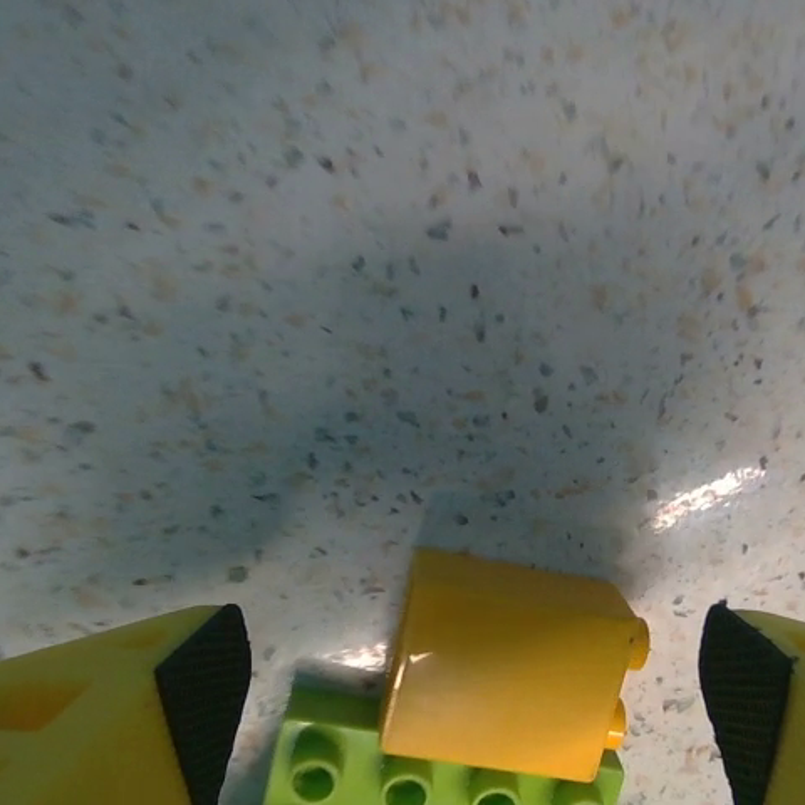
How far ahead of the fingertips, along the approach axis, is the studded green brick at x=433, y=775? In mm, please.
Roughly 5 mm.
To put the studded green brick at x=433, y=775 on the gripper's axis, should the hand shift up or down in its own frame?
Down.
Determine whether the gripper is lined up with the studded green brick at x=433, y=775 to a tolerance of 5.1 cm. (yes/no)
yes
